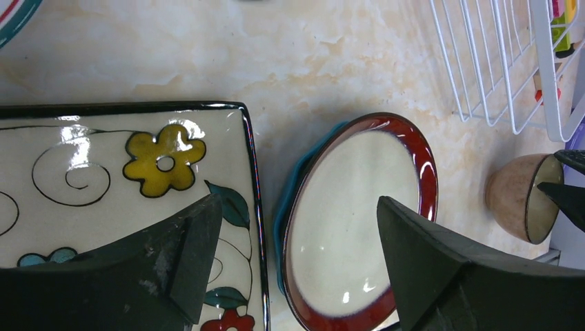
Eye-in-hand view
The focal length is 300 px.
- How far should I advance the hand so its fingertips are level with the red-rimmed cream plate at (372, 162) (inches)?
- Approximately 3.7 inches
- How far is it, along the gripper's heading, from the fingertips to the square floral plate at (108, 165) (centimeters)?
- Approximately 2.8 centimeters
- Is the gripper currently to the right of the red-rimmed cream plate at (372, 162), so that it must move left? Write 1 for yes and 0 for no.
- 0
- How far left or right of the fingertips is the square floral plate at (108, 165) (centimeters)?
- 10.9 centimeters left
